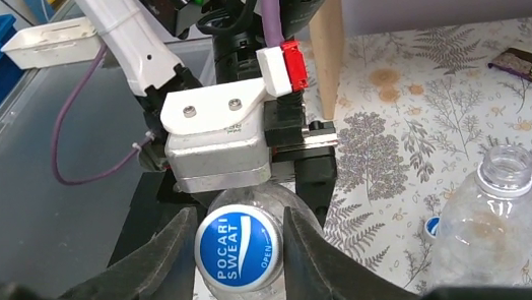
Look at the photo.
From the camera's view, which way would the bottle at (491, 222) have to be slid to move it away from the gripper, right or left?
Right.
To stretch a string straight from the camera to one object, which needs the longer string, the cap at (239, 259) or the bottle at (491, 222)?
The bottle.
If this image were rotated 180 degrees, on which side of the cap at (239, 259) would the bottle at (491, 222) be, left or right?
Left.
